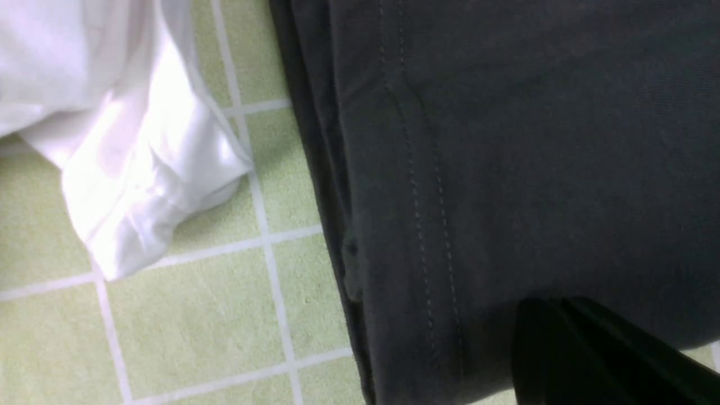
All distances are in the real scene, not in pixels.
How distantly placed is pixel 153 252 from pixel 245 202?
31mm

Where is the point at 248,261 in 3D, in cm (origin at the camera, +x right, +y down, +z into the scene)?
(-3.3, 1.6, 14.9)

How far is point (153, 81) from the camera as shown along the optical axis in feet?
0.371

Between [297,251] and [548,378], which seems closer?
[548,378]

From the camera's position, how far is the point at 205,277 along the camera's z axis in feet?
0.484

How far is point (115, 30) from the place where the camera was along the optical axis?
0.343 feet

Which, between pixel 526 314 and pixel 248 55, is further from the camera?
pixel 248 55

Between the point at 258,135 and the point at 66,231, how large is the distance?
0.194ft

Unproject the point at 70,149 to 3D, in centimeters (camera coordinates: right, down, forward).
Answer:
(-7.0, -1.4, 12.3)

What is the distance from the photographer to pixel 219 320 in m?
0.149

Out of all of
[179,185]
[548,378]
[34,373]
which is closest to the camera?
[548,378]

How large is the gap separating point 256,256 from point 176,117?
50 millimetres

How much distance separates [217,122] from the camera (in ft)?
0.392

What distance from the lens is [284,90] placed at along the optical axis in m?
0.149

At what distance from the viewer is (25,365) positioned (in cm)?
14.1

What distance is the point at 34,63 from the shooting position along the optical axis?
96 mm

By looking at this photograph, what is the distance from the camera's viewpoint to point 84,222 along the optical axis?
0.124m

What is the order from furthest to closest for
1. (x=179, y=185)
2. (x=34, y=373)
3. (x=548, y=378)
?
1. (x=34, y=373)
2. (x=179, y=185)
3. (x=548, y=378)

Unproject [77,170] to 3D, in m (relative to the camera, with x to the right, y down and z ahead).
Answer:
(-0.068, -0.009, 0.122)

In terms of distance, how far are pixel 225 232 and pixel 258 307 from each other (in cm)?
2.4

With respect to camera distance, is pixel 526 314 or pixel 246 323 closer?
pixel 526 314

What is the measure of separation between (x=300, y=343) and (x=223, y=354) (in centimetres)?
2.3

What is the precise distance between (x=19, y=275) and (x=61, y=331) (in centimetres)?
1.9
